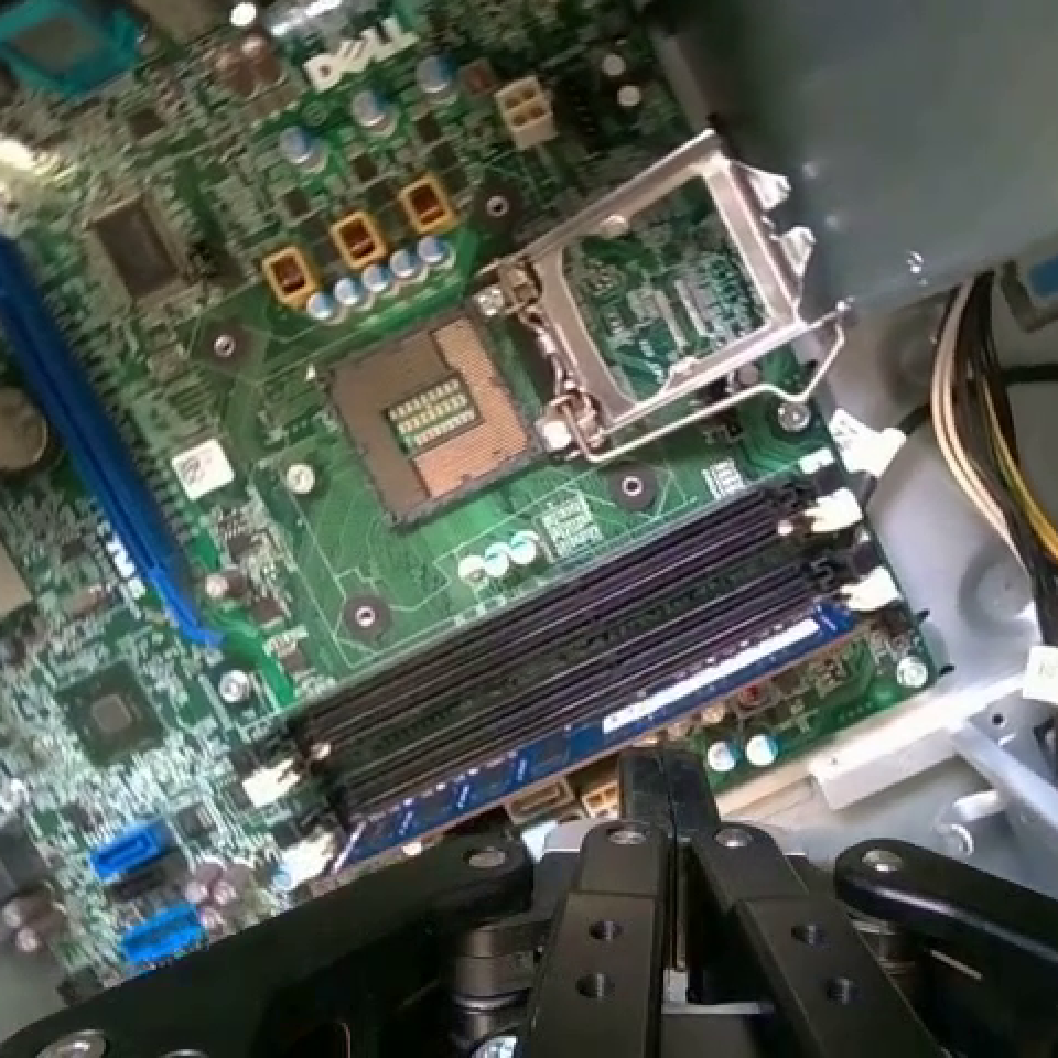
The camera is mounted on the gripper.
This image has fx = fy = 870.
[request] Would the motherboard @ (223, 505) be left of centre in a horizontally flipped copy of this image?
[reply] no
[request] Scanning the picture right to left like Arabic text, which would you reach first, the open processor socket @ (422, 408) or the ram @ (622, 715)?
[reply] the ram
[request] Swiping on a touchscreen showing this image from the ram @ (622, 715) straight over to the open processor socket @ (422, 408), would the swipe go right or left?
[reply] left
